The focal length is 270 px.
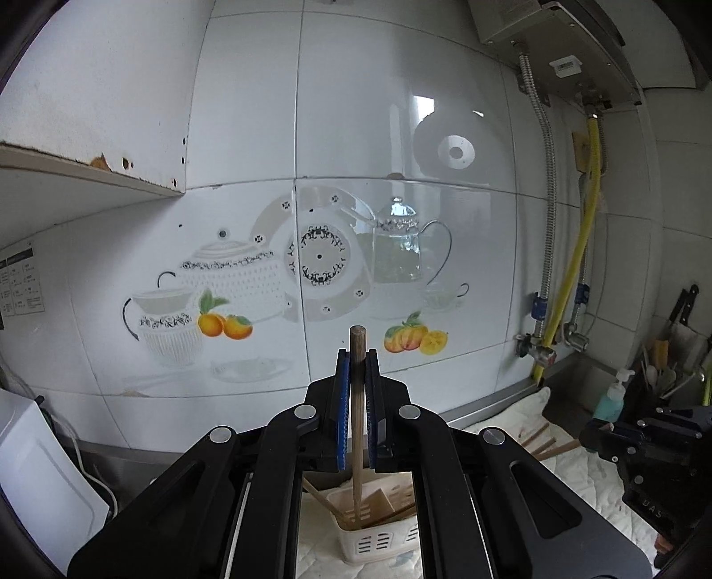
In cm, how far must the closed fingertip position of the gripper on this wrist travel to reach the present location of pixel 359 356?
1.5

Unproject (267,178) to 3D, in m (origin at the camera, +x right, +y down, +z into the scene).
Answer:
(-0.097, -0.116, 0.264)

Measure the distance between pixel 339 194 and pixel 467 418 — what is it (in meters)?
0.41

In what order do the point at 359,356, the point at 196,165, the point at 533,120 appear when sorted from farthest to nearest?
1. the point at 533,120
2. the point at 196,165
3. the point at 359,356

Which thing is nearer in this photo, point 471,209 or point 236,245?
point 236,245

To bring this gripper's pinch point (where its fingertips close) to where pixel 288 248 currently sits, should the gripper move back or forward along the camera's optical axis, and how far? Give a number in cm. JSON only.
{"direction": "forward", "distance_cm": 15.8}

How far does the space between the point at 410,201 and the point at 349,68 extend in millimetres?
188

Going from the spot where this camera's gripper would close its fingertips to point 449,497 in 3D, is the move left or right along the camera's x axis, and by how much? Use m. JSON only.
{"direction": "right", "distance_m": 0.021}

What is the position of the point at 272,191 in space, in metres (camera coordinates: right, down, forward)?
(-0.092, -0.102, 0.269)

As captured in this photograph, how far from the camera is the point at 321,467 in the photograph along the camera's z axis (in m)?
0.07

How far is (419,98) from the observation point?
288 millimetres

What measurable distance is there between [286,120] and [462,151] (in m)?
0.23

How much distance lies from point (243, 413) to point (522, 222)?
1.660 feet

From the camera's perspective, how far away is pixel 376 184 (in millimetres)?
301

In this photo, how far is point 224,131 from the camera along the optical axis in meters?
0.24

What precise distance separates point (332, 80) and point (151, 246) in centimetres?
28.1

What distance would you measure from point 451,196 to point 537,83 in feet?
1.13

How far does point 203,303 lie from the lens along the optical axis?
0.892 ft

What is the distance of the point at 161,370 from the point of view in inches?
10.64

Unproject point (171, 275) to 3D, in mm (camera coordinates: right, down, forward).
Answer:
(-207, -14, 254)

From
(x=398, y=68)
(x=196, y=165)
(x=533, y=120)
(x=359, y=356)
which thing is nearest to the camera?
(x=359, y=356)

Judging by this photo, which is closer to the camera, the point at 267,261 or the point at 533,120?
the point at 267,261

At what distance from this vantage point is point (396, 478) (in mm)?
275

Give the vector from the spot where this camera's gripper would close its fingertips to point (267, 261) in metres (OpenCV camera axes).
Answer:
(-0.099, -0.063, 0.154)

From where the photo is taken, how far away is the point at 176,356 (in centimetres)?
27.4

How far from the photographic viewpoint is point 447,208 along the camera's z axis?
0.33 m

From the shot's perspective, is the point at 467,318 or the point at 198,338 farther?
the point at 467,318
